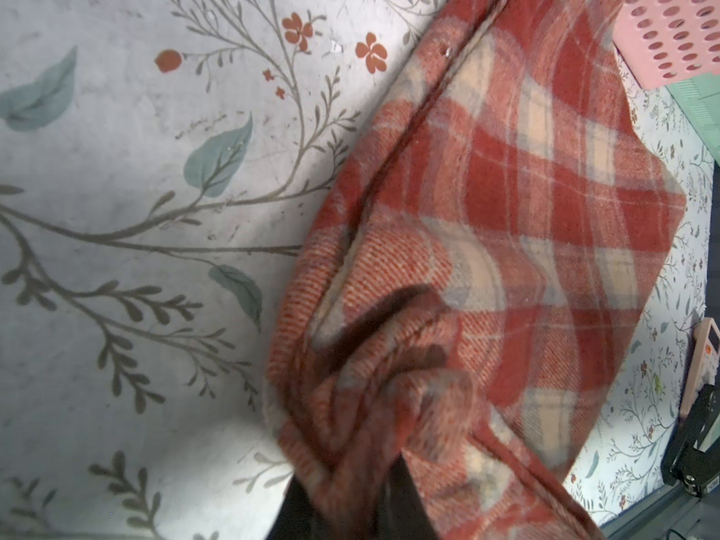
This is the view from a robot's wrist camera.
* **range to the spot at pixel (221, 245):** 0.102 m
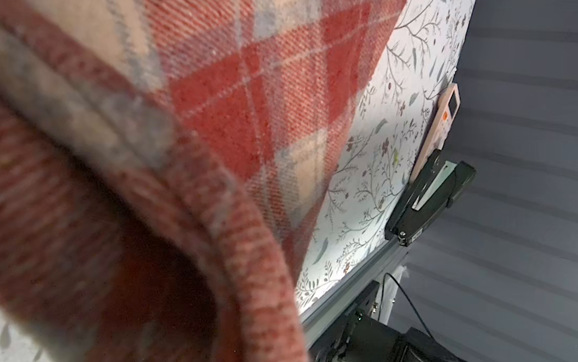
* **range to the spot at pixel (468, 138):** 0.620 m
